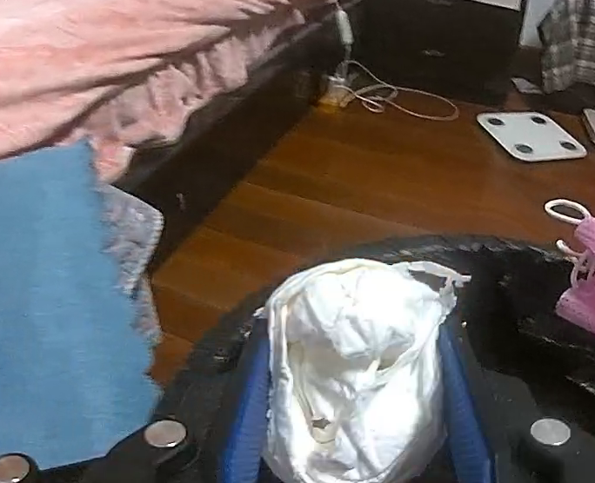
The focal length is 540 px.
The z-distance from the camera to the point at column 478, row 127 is 1593 mm.
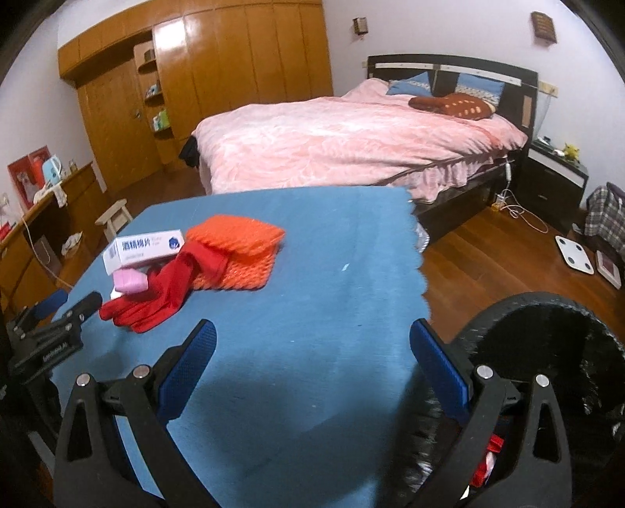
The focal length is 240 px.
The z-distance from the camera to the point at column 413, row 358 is 173 mm.
